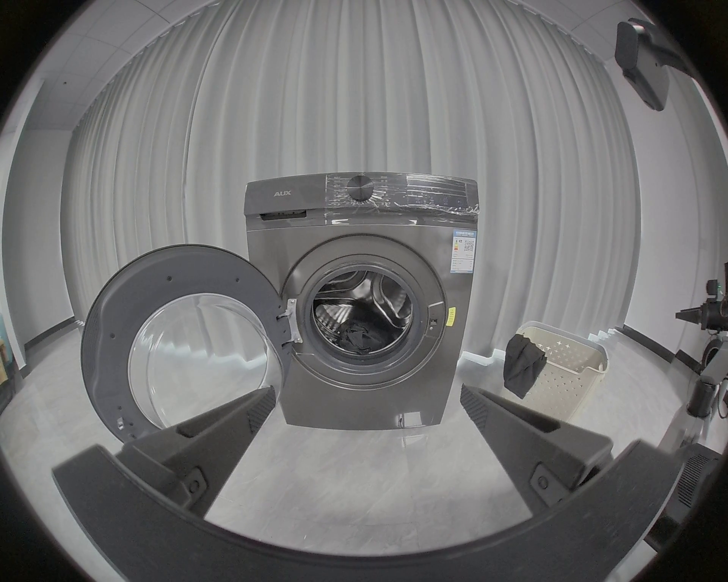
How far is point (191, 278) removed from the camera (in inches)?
10.57

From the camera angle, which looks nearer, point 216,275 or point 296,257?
point 216,275

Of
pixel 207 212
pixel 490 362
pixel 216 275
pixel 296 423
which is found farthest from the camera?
pixel 490 362

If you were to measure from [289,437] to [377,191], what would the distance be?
0.857 meters

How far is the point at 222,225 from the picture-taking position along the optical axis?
80.3cm

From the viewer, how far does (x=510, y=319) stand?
0.966 m

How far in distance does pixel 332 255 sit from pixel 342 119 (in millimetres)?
738

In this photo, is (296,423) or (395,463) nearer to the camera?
(395,463)

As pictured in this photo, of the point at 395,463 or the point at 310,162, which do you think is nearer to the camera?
the point at 395,463

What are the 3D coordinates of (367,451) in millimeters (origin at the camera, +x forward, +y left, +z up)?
(565, -11, -564)

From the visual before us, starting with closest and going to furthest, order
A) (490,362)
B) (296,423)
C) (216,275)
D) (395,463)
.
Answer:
1. (216,275)
2. (395,463)
3. (296,423)
4. (490,362)

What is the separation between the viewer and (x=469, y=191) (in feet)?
1.368

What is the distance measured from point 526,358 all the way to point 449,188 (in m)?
0.613

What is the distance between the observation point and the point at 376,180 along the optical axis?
41.7cm

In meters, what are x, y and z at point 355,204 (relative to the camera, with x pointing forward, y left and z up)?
(0.423, 0.019, 0.193)

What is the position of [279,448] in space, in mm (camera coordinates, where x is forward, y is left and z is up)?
(551, 303, -568)

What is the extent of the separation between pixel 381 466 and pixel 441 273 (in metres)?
0.638

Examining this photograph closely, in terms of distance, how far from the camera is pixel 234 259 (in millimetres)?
343

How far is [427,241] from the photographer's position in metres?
0.454

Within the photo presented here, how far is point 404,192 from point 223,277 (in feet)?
1.378

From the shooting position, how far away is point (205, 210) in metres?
0.782

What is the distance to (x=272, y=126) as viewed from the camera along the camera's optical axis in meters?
0.720

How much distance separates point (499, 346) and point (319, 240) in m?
1.197
